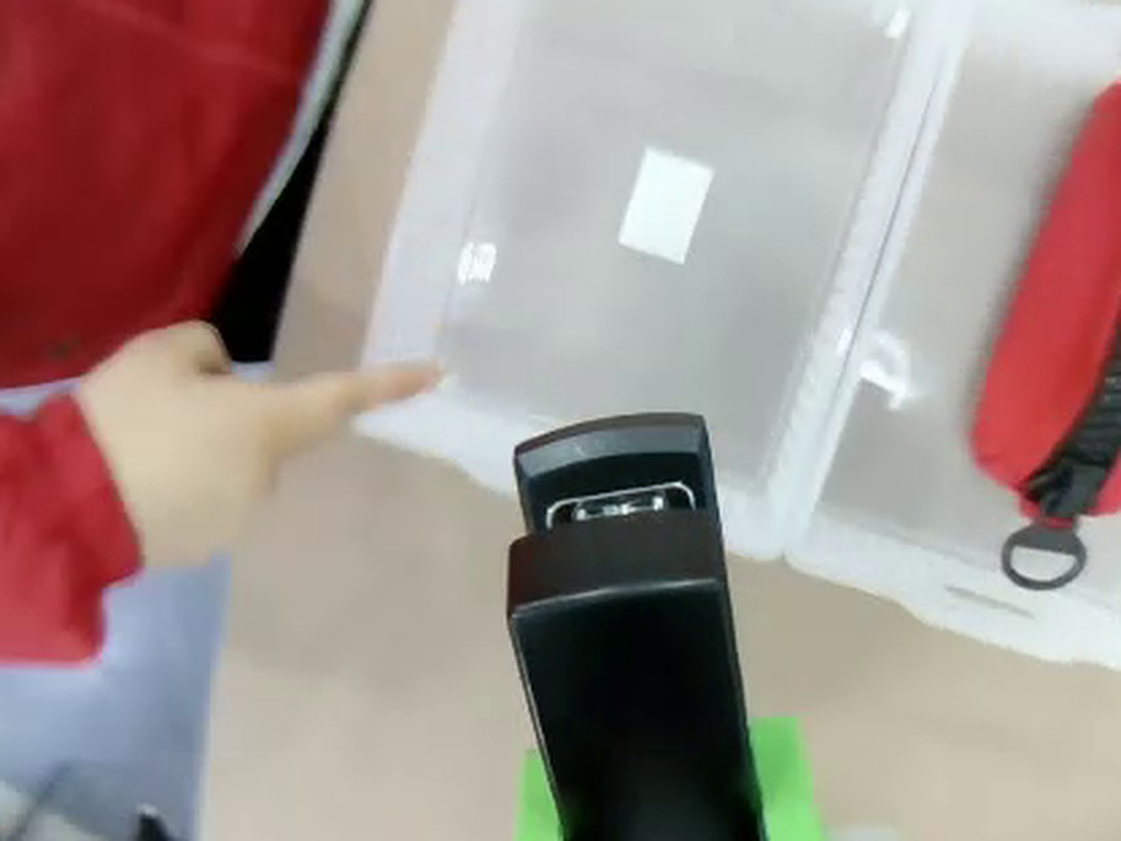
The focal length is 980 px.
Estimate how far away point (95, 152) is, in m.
0.37
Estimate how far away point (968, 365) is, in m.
0.48
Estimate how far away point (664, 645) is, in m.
0.12
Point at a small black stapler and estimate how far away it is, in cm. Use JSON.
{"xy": [637, 718], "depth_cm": 12.1}
